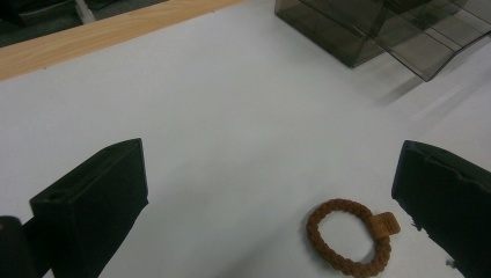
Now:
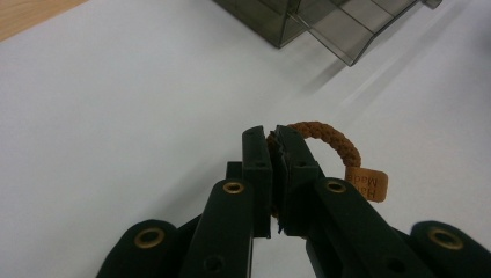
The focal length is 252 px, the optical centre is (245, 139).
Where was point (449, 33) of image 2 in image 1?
out of view
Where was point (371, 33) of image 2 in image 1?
[452, 51]
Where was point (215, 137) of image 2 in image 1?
[299, 131]
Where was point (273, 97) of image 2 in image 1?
[349, 106]
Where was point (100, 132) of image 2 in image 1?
[198, 116]
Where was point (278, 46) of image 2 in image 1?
[352, 66]
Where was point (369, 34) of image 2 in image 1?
[451, 52]
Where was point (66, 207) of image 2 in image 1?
[169, 171]
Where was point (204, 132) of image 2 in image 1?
[288, 126]
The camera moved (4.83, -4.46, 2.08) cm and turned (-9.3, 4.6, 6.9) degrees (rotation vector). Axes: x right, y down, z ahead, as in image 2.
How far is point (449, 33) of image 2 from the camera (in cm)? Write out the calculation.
Match in image 1: out of view, so can't triangulate
Depth by eye ≈ 26.4 cm
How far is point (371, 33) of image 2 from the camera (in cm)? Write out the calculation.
Match in image 1: (452, 51)
Lens distortion: small
Corrected for the turn = (452, 51) rotated by (9.3, -4.6, -6.9) degrees = (420, -15)
Disparity in x = 420 - 371 = 49 px
Pixels from centre = 420 - 245 = 175 px
Depth = (focal length · move right - pixels from centre · move ahead) / disparity = (252 · 4.83 - 175 · 2.08) / 49 = (1217.16 - 364) / 49 = 853.16 / 49 = 17.4 cm
